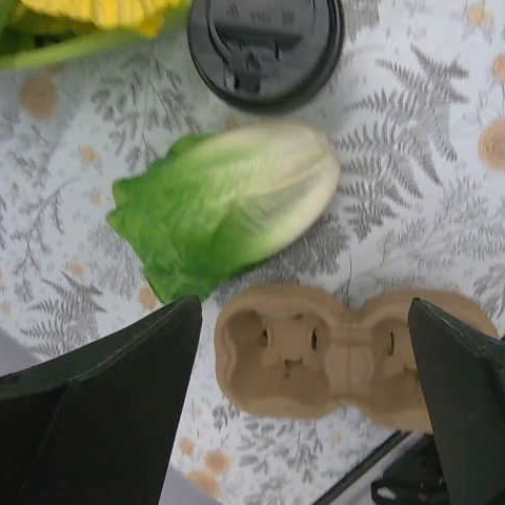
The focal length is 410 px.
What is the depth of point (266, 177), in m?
0.28
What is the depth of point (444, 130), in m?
0.33
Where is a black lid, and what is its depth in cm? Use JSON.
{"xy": [266, 55], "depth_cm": 22.3}
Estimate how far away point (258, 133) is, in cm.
28.1
